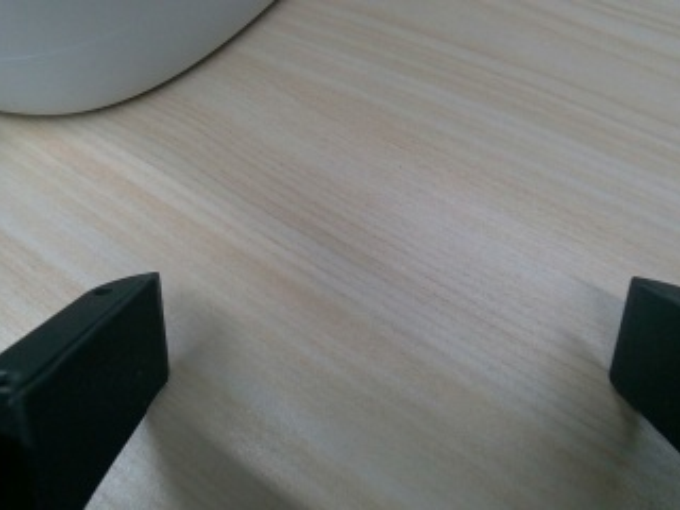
| sensor-to-surface at (562, 387) distance | 9.7 cm |
| sensor-to-surface at (666, 81) distance | 13.7 cm |
| sensor-to-surface at (538, 434) distance | 9.3 cm |
| sensor-to-surface at (447, 77) distance | 13.8 cm |
